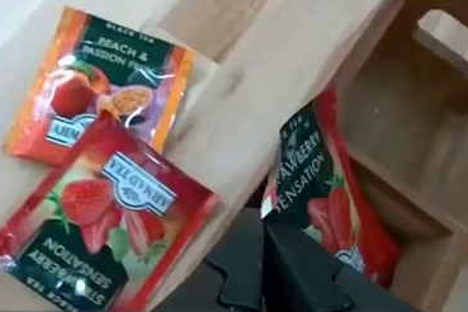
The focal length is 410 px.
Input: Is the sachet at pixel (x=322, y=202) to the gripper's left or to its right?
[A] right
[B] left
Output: [A]
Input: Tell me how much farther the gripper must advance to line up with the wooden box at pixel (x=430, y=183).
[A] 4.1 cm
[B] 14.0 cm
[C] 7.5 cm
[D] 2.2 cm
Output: [C]
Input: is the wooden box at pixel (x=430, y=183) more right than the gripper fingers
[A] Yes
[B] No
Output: [A]
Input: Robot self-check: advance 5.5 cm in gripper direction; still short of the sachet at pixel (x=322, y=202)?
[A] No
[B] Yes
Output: [A]
